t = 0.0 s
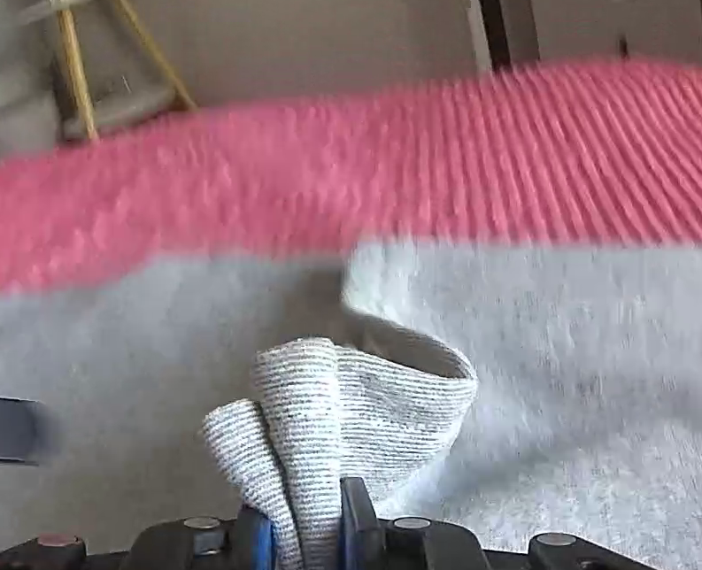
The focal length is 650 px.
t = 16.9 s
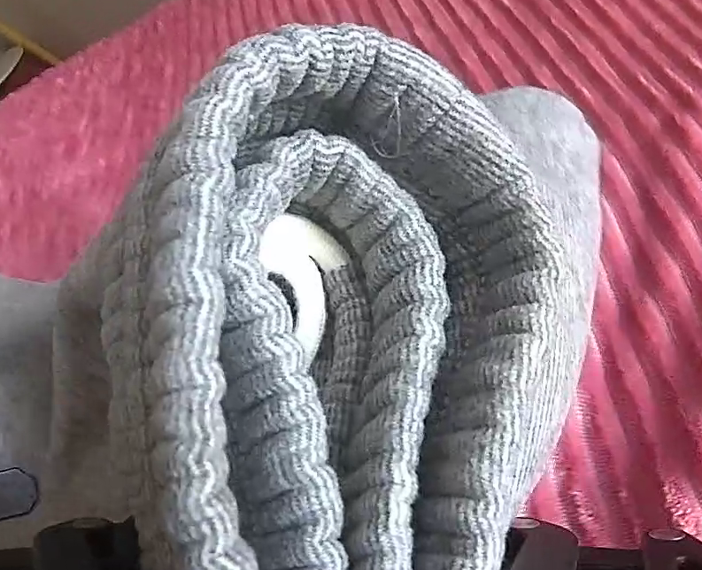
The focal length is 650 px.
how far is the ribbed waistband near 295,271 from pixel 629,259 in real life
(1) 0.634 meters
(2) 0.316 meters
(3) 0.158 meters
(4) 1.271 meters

(3)

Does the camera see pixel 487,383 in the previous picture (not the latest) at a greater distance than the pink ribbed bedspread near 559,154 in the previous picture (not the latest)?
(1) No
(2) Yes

(1)

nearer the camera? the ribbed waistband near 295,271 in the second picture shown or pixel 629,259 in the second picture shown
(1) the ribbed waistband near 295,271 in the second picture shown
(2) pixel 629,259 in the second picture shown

(1)

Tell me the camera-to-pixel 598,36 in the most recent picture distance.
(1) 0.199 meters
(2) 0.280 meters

(2)

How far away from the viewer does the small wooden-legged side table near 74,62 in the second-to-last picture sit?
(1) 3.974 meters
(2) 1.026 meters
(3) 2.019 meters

(3)

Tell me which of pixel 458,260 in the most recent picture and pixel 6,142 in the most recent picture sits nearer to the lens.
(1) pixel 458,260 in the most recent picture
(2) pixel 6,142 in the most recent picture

(1)

